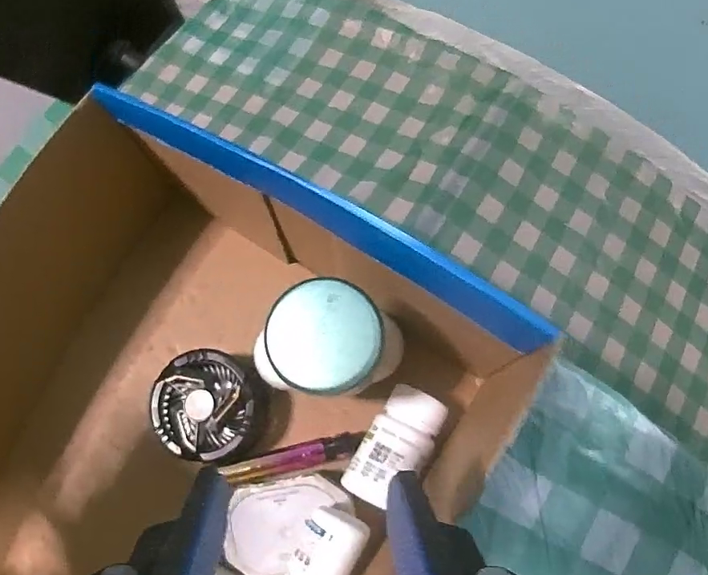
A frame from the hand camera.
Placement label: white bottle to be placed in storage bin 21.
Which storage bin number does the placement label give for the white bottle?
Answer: The label gives storage bin 21.
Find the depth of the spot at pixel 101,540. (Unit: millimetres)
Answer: 232
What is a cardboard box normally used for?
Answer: A cardboard box is normally used for storing or transporting items.
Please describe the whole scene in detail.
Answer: An open cardboard box with a blue strip along one edge stands on a green and white checked cloth. Inside it are a container with a pale blue-green round top, a black and silver round object, a white bottle, a shiny pink and gold slender item and some white items. Two dark gripper fingers reach in from the bottom of the view.
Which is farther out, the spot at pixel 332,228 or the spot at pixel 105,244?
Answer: spot at pixel 105,244
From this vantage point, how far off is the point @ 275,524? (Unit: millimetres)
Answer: 214
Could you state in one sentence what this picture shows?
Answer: The picture shows a robotic gripper above a cardboard box that holds several small containers and other items.
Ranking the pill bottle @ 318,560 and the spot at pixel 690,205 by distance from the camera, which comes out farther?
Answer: spot at pixel 690,205
